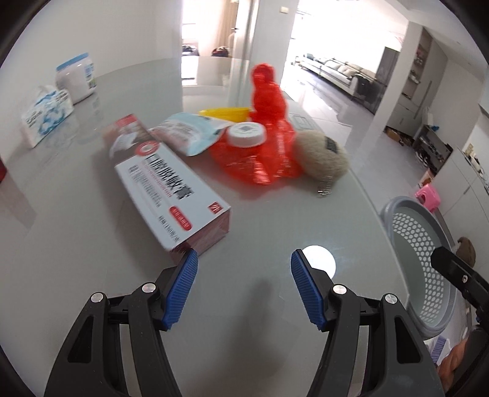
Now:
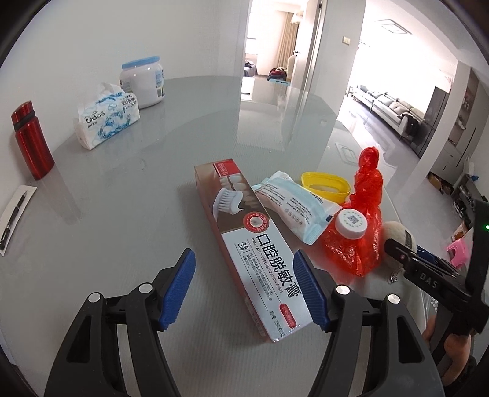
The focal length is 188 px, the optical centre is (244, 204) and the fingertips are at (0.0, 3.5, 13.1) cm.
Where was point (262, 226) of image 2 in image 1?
[153, 149]
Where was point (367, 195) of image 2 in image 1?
[264, 107]
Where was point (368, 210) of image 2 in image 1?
[269, 121]
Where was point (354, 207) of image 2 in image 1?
[251, 121]
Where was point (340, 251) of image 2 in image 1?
[236, 162]
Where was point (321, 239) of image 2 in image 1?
[214, 155]
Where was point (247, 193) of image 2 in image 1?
[141, 131]
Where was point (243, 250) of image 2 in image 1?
[133, 172]
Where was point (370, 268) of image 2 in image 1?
[280, 176]
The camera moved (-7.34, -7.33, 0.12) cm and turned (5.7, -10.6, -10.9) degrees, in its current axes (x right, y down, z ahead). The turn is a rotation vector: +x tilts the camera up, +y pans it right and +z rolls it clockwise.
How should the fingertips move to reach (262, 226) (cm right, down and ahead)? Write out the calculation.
Match in image 1: (153, 149)
Lens distortion: too large to triangulate
Estimated depth ≈ 17.3 cm
Right of the camera = (x - centre x) × depth / focal length = (262 - 244) × 17.3 / 188 = 1.7 cm
Down from the camera = (y - centre y) × depth / focal length = (226 - 204) × 17.3 / 188 = 2.0 cm
Offset = (right, down, depth) - fingertips = (1.7, 2.0, 17.3) - (0.0, 3.5, 13.1) = (1.7, -1.5, 4.2) cm
Between the fingers? no
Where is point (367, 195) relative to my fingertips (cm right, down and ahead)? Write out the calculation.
Match in image 1: (264, 107)
Lens distortion: too large to triangulate
Estimated depth ≈ 19.8 cm
Right of the camera ≈ 15.2 cm
Down from the camera ≈ -1.2 cm
Offset = (right, down, depth) - fingertips = (15.2, -1.2, 19.8) - (0.0, 3.5, 13.1) = (15.2, -4.7, 6.7) cm
Between the fingers? no
